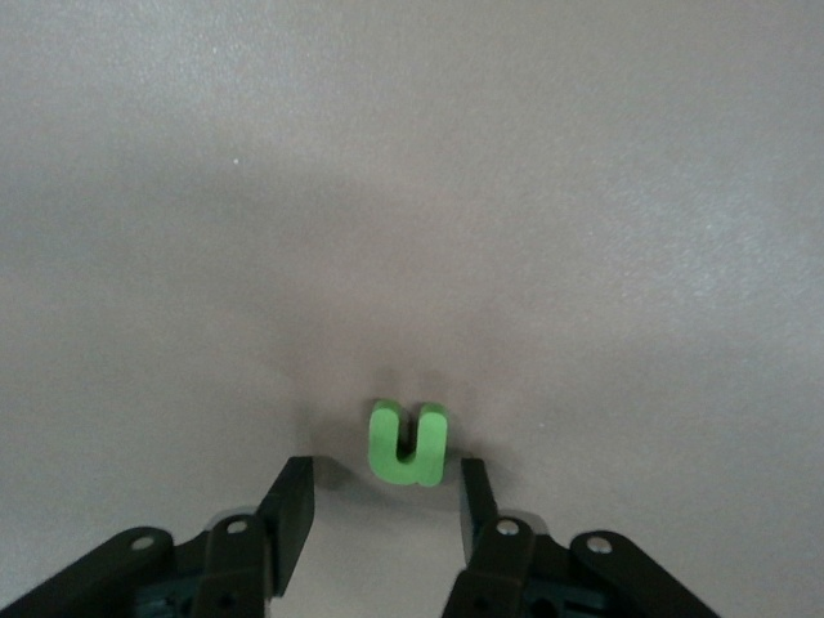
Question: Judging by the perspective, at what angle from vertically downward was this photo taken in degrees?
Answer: 10°.

